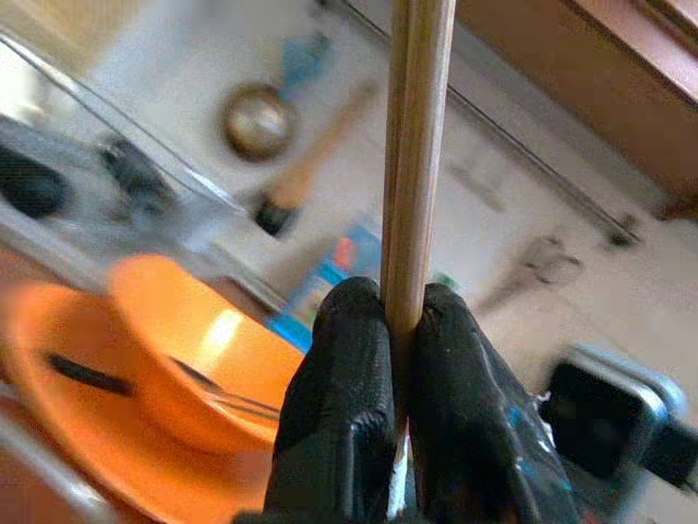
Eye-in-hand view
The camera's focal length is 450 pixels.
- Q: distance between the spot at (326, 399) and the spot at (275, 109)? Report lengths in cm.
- Estimated: 80.2 cm.
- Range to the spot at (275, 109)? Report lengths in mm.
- Roughly 795 mm.
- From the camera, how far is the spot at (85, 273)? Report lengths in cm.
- About 35.4 cm.
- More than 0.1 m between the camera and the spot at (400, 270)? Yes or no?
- No
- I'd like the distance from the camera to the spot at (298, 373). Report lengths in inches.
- Roughly 2.7 in.
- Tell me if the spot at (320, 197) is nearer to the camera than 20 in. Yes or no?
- No
